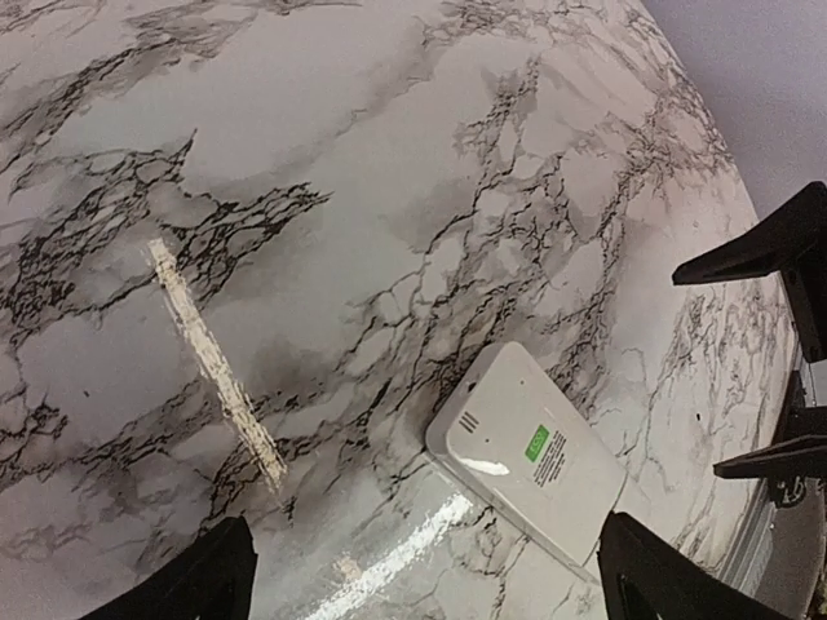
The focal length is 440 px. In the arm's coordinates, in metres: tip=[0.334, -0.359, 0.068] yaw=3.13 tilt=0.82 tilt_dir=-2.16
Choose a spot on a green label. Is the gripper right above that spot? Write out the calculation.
Green label: at (540, 435)
Spot straight below the gripper: (343, 506)
Error right in the picture ≈ 0.077 m
Error up in the picture ≈ 0.023 m
Picture right, in the arm's axes = (cos(yaw), sin(yaw)) = (cos(3.13), sin(3.13)) = (-1.000, 0.012)
Picture up, in the arm's axes = (-sin(yaw), cos(yaw)) = (-0.012, -1.000)
Move = error right · picture right + error up · picture up = 0.077 · (-1.000, 0.012) + 0.023 · (-0.012, -1.000) = (-0.077, -0.022) m
Target = tip + move = (0.334, -0.359) + (-0.077, -0.022) = (0.257, -0.381) m
Distance to move = √((-0.077)² + (-0.022)²) = 0.080 m
Lined up (within 0.02 m)? 0.080 ≥ 0.02, so no
